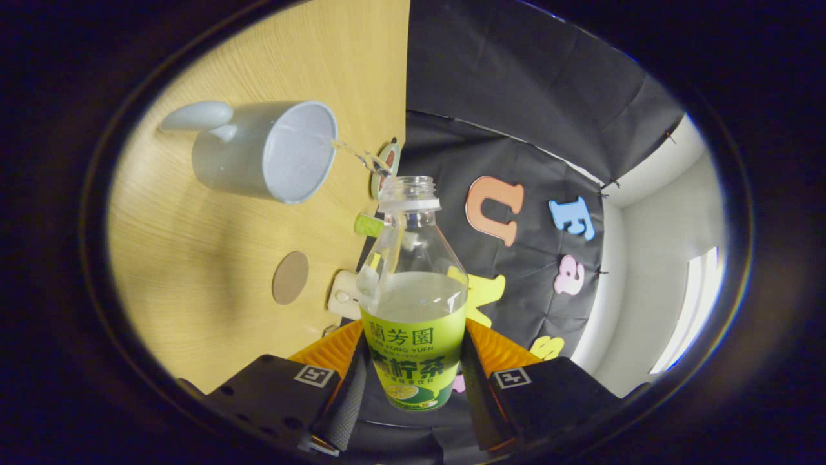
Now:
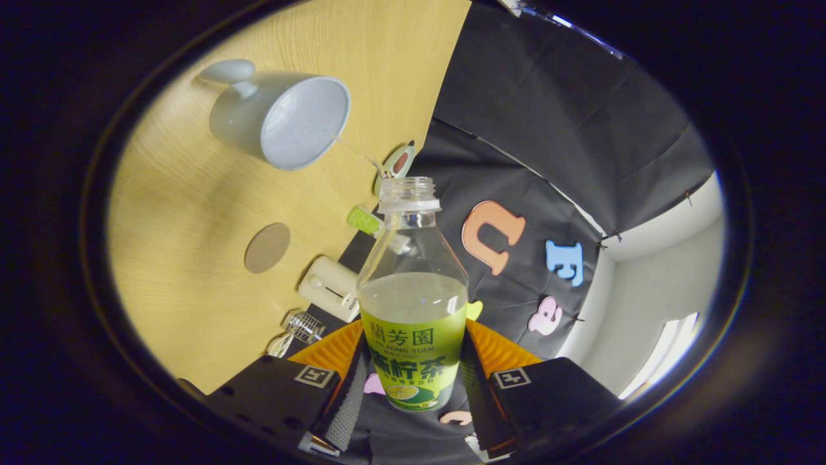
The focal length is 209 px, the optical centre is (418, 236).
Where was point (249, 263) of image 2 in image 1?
[278, 296]
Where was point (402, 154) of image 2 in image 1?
[389, 152]
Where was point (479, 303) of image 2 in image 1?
[501, 277]
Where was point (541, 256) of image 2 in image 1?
[547, 217]
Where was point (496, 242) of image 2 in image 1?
[501, 214]
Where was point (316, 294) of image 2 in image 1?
[345, 308]
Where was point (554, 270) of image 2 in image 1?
[563, 228]
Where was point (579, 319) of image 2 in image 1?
[603, 272]
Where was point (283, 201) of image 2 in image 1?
[292, 229]
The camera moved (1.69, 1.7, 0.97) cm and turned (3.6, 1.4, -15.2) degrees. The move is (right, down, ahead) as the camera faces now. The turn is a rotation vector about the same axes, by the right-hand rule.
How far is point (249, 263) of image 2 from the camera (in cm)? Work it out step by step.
Match in image 1: (278, 296)
Lens distortion: too large to triangulate
Depth: about 26.9 cm
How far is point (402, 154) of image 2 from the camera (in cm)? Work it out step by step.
Match in image 1: (389, 152)
Lens distortion: too large to triangulate
Depth: about 61.5 cm
